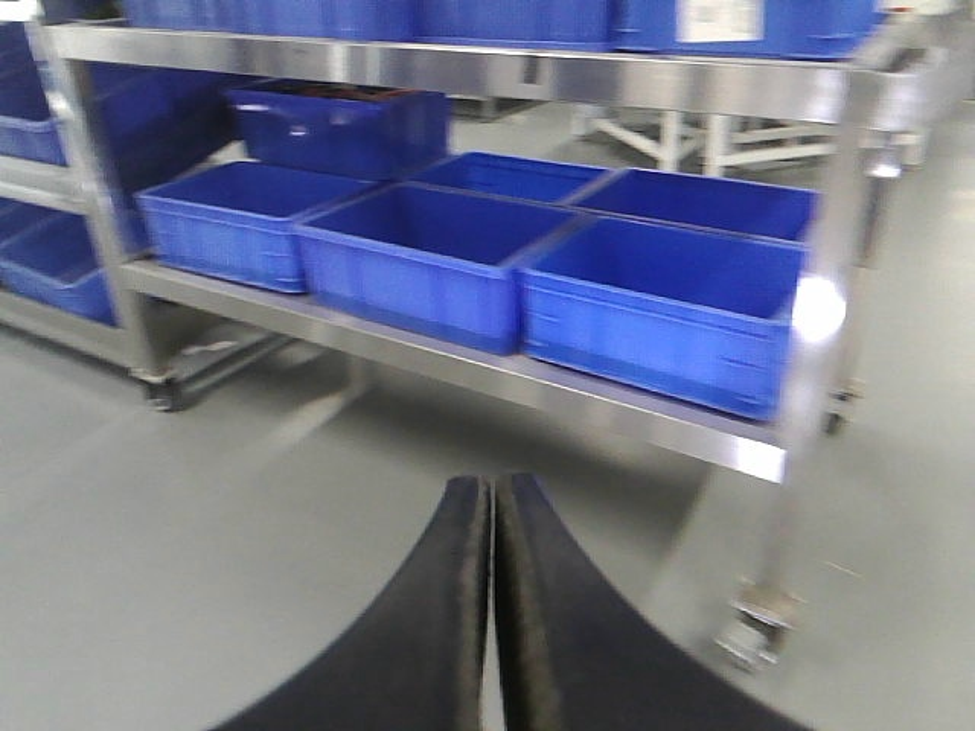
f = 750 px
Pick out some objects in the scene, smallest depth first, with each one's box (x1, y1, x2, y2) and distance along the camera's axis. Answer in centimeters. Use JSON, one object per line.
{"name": "metal shelf rack", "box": [34, 2, 975, 666], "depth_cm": 100.0}
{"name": "blue plastic bin", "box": [523, 218, 804, 420], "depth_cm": 109.0}
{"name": "blue plastic bin", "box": [299, 184, 573, 353], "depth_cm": 127.2}
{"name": "blue plastic bin", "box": [137, 163, 369, 292], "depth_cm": 153.1}
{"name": "blue plastic bin", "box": [571, 169, 817, 241], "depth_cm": 160.6}
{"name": "blue plastic bin", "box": [229, 81, 449, 180], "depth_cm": 172.2}
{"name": "metal shelf rack", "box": [0, 157, 85, 215], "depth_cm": 173.9}
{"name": "blue plastic bin", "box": [411, 152, 608, 203], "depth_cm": 189.4}
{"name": "metal shelf rack", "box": [0, 289, 126, 366], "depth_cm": 192.5}
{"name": "blue plastic bin", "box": [0, 213, 114, 324], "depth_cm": 217.6}

